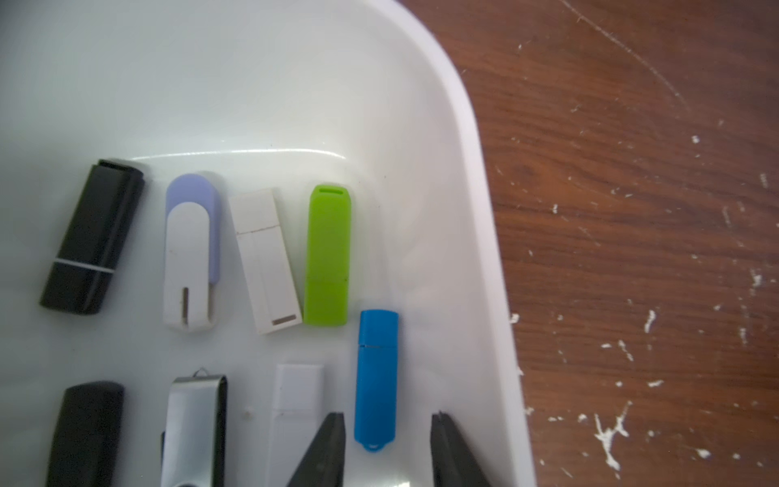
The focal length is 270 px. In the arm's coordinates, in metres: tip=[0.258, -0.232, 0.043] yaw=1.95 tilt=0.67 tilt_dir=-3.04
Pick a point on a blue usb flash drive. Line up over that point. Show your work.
Blue usb flash drive: at (377, 356)
Spot straight below the gripper: (380, 397)
Gap right in the picture ≈ -0.002 m
Gap up in the picture ≈ 0.015 m
Picture right, in the arm's axes = (cos(yaw), sin(yaw)) = (cos(1.95), sin(1.95)) = (-0.370, 0.929)
Picture up, in the arm's axes = (-sin(yaw), cos(yaw)) = (-0.929, -0.370)
Move = gap right × picture right + gap up × picture up = -0.002 × (-0.370, 0.929) + 0.015 × (-0.929, -0.370) = (-0.013, -0.007) m
Target = tip + move = (0.258, -0.232) + (-0.013, -0.007) = (0.245, -0.239) m
Length of the move = √((-0.013)² + (-0.007)²) = 0.015 m
Lined up already (within 0.02 m)? 0.015 < 0.02, so yes
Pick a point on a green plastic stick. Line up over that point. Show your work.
Green plastic stick: at (326, 307)
Spot straight below the gripper: (380, 397)
Gap right in the picture ≈ -0.023 m
Gap up in the picture ≈ 0.034 m
Picture right, in the arm's axes = (cos(yaw), sin(yaw)) = (cos(1.95), sin(1.95)) = (-0.370, 0.929)
Picture up, in the arm's axes = (-sin(yaw), cos(yaw)) = (-0.929, -0.370)
Move = gap right × picture right + gap up × picture up = -0.023 × (-0.370, 0.929) + 0.034 × (-0.929, -0.370) = (-0.023, -0.034) m
Target = tip + move = (0.258, -0.232) + (-0.023, -0.034) = (0.235, -0.266) m
Length of the move = √((-0.023)² + (-0.034)²) = 0.041 m
Lined up already (within 0.02 m)? 0.041 ≥ 0.02, so no
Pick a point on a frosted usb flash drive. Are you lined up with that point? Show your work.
Frosted usb flash drive: at (193, 210)
Spot straight below the gripper: (380, 397)
Gap right in the picture ≈ -0.078 m
Gap up in the picture ≈ 0.071 m
Picture right, in the arm's axes = (cos(yaw), sin(yaw)) = (cos(1.95), sin(1.95)) = (-0.370, 0.929)
Picture up, in the arm's axes = (-sin(yaw), cos(yaw)) = (-0.929, -0.370)
Move = gap right × picture right + gap up × picture up = -0.078 × (-0.370, 0.929) + 0.071 × (-0.929, -0.370) = (-0.037, -0.099) m
Target = tip + move = (0.258, -0.232) + (-0.037, -0.099) = (0.221, -0.331) m
Length of the move = √((-0.037)² + (-0.099)²) = 0.106 m
Lined up (within 0.02 m)? 0.106 ≥ 0.02, so no
